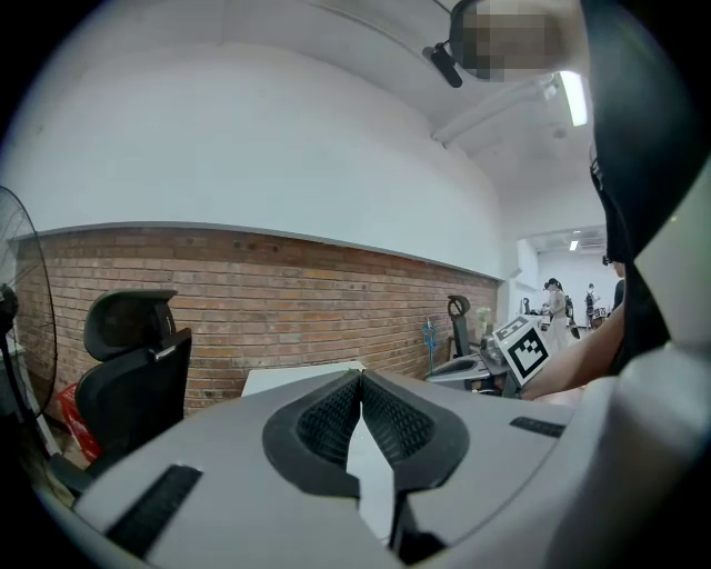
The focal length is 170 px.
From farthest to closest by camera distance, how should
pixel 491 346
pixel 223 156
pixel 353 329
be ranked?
pixel 353 329
pixel 223 156
pixel 491 346

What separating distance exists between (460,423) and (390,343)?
1.177 m

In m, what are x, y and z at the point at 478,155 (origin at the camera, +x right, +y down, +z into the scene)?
(1.568, -1.706, 1.582)

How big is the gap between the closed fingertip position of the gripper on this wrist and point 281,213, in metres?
0.790

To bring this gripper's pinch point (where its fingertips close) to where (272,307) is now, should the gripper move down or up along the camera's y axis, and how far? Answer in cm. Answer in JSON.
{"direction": "down", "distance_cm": 5.9}

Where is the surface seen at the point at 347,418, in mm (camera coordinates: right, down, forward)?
(-6, 76, 81)

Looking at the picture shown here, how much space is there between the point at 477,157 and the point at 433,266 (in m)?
1.809

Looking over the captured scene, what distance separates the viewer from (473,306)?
1.750 meters

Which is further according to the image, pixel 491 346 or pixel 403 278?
pixel 403 278

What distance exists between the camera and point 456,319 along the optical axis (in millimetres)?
1035

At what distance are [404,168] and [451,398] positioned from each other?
138.6cm

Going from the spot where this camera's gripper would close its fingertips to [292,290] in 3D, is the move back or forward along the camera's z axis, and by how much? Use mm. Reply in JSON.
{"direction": "forward", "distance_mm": 741}

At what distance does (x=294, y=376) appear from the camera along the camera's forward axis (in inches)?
29.26

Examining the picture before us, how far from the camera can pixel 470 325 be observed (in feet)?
5.513

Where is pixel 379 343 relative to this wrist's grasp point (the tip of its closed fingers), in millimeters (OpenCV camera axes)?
(136, 346, 990)

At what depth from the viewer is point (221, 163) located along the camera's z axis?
549 mm

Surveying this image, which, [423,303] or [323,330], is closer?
[323,330]

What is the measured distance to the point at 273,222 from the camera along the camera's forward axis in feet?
2.247

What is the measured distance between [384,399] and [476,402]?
1.73 inches

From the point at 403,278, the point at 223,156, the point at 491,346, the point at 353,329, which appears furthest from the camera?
the point at 403,278

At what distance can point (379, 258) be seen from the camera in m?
1.108

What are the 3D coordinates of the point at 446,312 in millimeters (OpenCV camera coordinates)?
(824, 260, 1462)

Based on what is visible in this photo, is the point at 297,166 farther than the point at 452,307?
No

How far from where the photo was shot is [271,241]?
80.1 centimetres

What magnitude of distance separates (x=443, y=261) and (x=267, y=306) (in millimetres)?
1256

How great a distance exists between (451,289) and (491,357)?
1.476 meters

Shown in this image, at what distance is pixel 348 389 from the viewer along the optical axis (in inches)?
3.42
